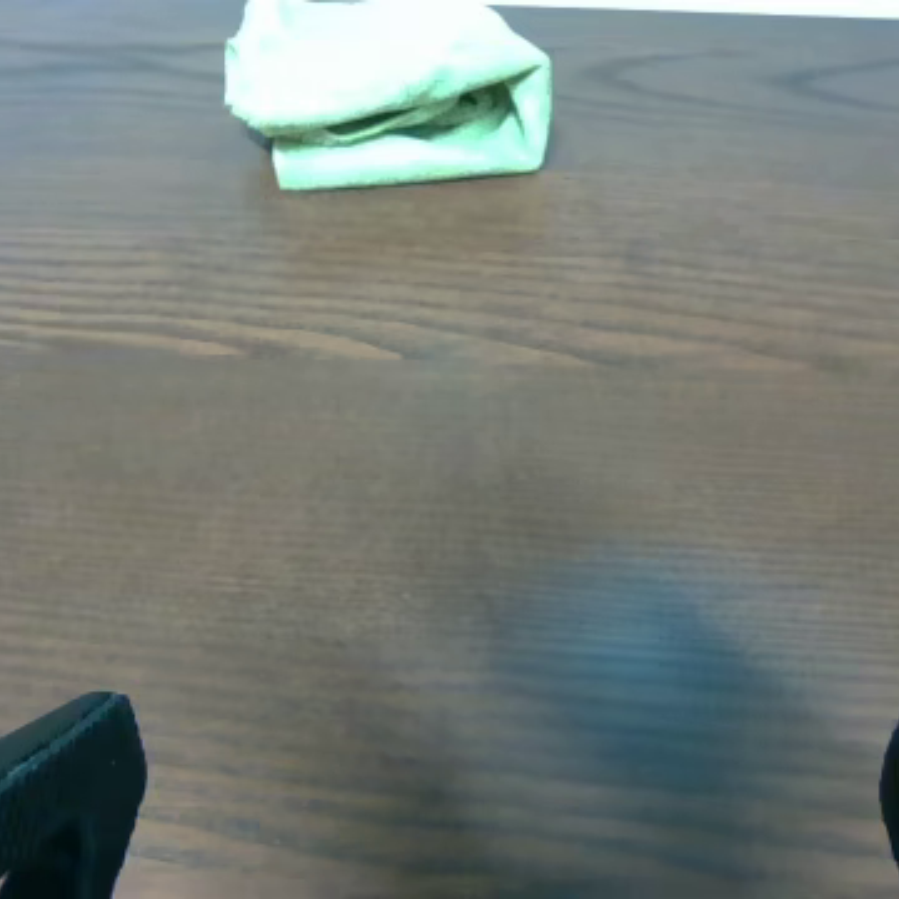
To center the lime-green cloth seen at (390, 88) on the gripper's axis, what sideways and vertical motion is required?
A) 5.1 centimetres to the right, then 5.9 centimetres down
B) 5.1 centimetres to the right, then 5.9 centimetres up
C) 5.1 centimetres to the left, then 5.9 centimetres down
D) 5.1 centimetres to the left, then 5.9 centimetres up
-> D)
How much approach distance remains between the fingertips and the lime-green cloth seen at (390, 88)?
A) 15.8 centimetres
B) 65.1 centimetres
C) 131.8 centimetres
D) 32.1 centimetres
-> D)
